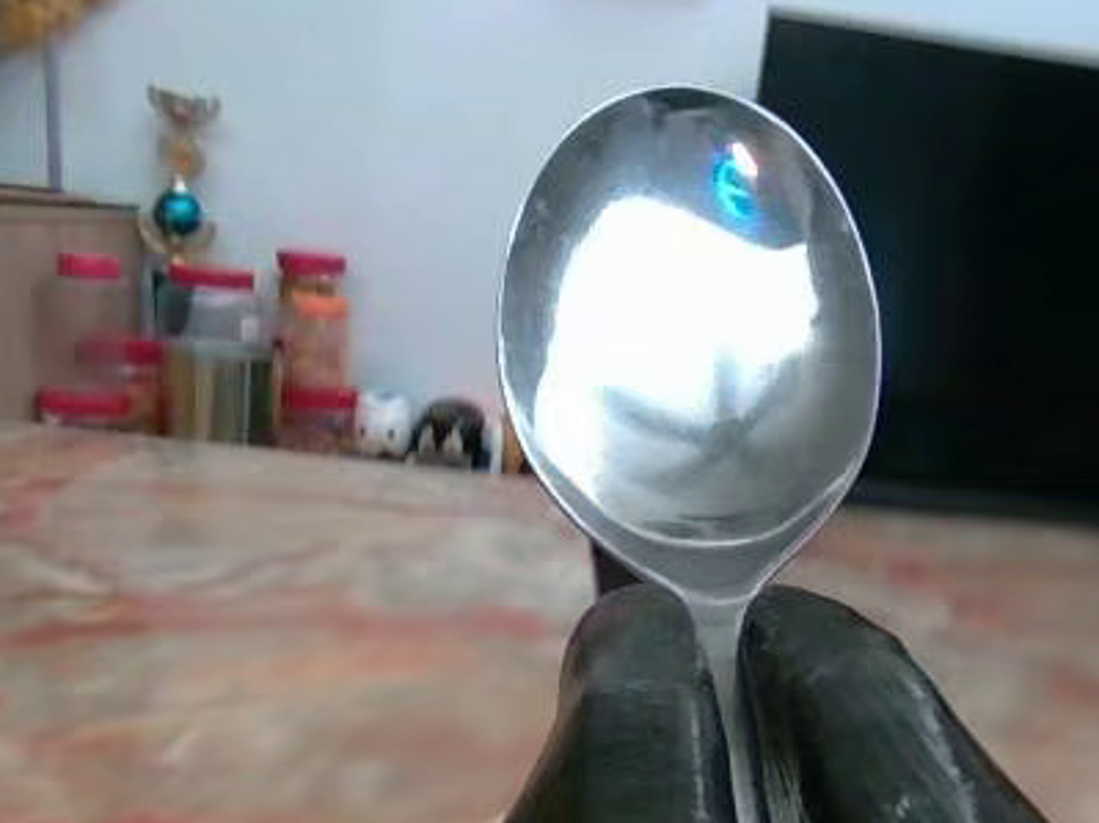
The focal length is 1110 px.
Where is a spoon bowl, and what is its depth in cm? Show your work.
Position in the image: (687, 345)
Opposite edges: (502, 345), (874, 345)
Size in pixels = 874 - 502 = 372 px
Real size ~ 4.1 cm
Depth = focal length * real size / size in pixels = 1110 * 4.1 / 372 = 12.2 cm
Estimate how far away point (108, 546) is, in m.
0.669
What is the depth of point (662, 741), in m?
0.069
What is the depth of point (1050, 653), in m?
0.664
